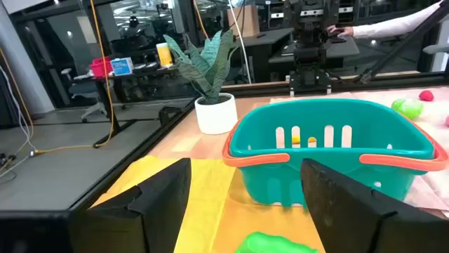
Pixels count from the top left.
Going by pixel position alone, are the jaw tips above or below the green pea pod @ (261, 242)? In the shot, the jaw tips are above the green pea pod @ (261, 242).
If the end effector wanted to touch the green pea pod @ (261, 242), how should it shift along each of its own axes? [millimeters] Move 24 millimeters right, 128 millimeters down and 76 millimeters forward.
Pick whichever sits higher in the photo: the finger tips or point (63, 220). In the photo, the finger tips appear higher than point (63, 220).
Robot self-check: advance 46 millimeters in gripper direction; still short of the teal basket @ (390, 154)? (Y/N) Y
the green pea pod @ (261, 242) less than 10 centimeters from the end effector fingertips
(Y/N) N
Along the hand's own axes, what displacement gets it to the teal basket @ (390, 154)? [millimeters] Measured from the fingertips in the gripper's own frame, the teal basket @ (390, 154) lies 138 millimeters right, 37 millimeters down and 87 millimeters forward.
